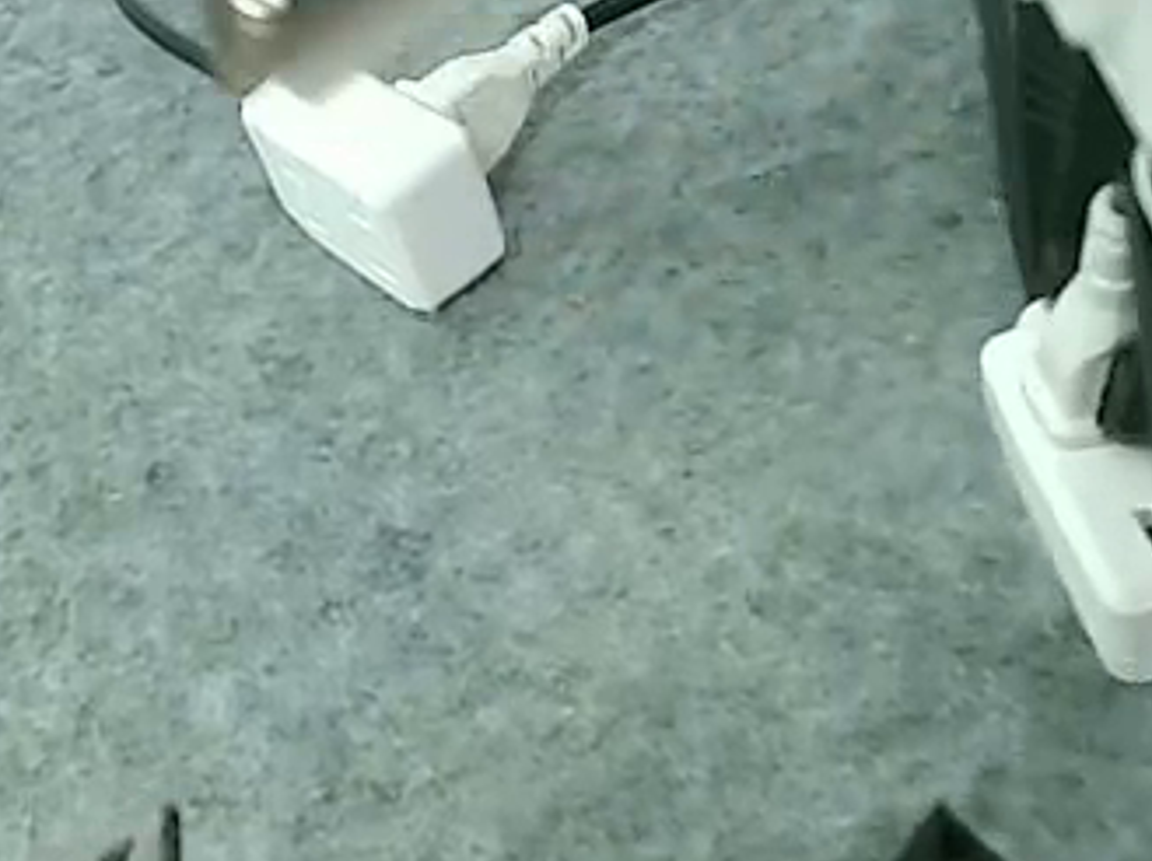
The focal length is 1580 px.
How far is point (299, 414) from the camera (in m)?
0.27
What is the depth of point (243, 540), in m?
0.26
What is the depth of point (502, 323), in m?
0.27
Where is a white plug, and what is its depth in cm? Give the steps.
Position in the image: (372, 162)
Endpoints: (416, 81), (468, 284)
Span in the image = √((468 − 416)² + (284 − 81)²) = 210 px
Real span ≈ 3.5 cm
Depth = focal length × real span ÷ span in the image = 1580 × 3.5 ÷ 210 = 26.3 cm
